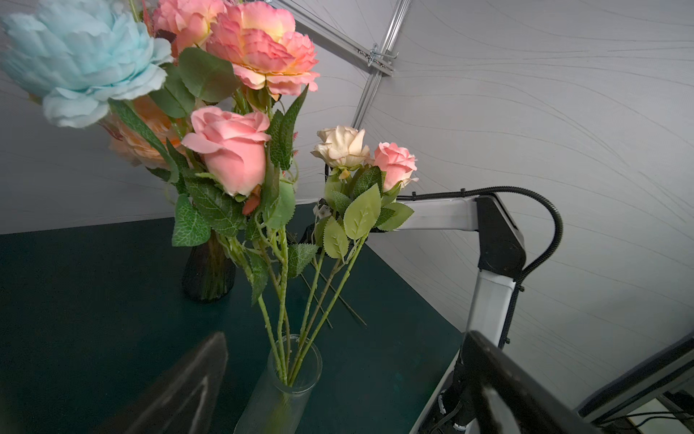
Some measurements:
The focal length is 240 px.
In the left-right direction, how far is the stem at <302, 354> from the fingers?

48 mm left

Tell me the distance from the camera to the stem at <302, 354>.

305 mm

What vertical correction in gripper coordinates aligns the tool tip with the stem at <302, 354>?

202 mm down

